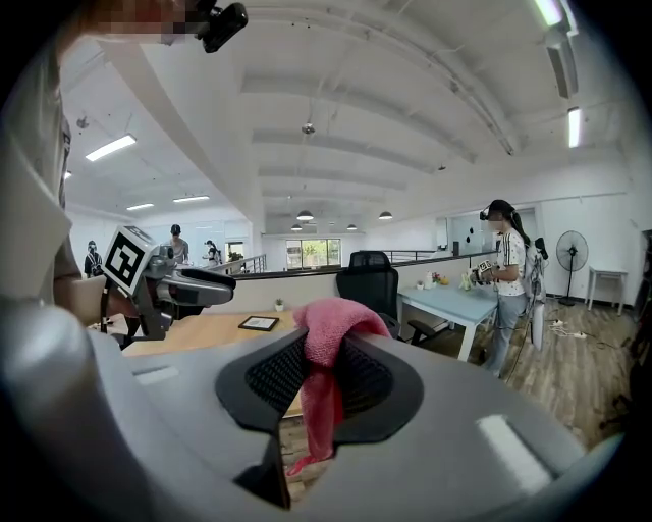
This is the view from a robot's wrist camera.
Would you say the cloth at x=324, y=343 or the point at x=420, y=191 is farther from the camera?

The point at x=420, y=191

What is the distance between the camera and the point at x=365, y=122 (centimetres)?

Around 250.8 cm

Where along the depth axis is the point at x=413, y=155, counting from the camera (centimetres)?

Around 351.6 cm

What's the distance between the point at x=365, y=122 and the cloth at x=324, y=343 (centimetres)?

Around 378.5 cm

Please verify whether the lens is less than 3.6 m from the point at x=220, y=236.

No

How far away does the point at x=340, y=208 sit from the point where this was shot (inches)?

Around 265.3 in

